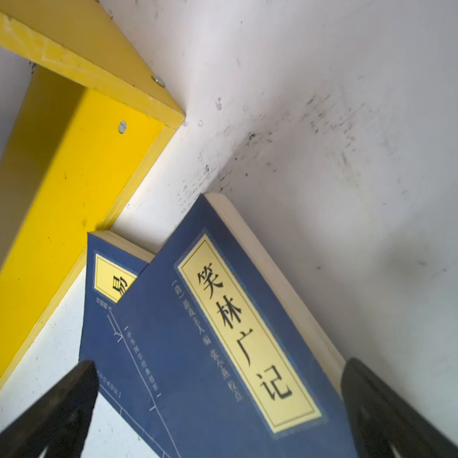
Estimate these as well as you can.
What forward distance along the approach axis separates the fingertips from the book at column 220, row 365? In the pointing direction, the distance still to close between the jaws and the book at column 220, row 365 is 29mm.
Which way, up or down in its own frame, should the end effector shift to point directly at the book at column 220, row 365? In the gripper's own frame, pointing straight at the book at column 220, row 365 requires the gripper to move down.
